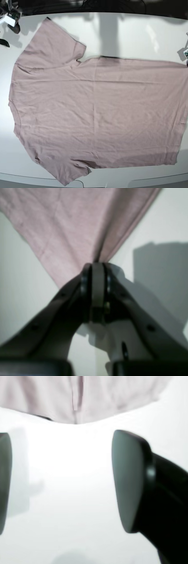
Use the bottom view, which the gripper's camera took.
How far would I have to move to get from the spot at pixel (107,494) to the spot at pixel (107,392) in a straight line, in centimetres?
approximately 15.6 cm

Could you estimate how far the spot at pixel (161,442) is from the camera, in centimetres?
approximately 47.6 cm

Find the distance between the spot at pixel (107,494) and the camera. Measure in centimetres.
approximately 39.1 cm

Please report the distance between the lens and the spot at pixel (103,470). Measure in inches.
approximately 14.9 in

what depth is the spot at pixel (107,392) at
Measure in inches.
approximately 13.7 in

